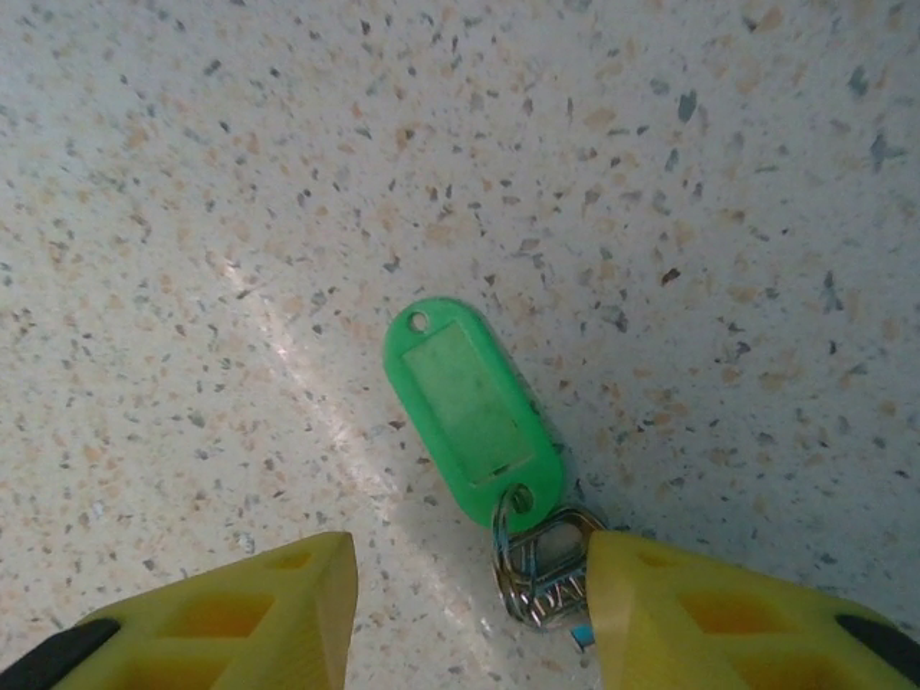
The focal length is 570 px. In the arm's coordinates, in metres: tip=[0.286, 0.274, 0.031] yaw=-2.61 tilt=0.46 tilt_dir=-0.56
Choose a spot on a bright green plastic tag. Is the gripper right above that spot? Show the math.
Bright green plastic tag: pixel (483, 434)
Where the gripper would land: (489, 523)
Offset right in the image ≈ -0.002 m
Offset up in the image ≈ 0.017 m
Image right, in the arm's axes = (cos(yaw), sin(yaw)) = (cos(-2.61), sin(-2.61)) = (-0.862, -0.507)
Image up, in the arm's axes = (-sin(yaw), cos(yaw)) = (0.507, -0.862)
Move = offset right × image right + offset up × image up = -0.002 × (-0.862, -0.507) + 0.017 × (0.507, -0.862) = (0.010, -0.014) m
Goal = tip + move = (0.286, 0.274) + (0.010, -0.014) = (0.296, 0.260) m
Length of the move = √(0.010² + (-0.014)²) = 0.017 m
Lined up (within 0.02 m)? 0.017 < 0.02, so yes
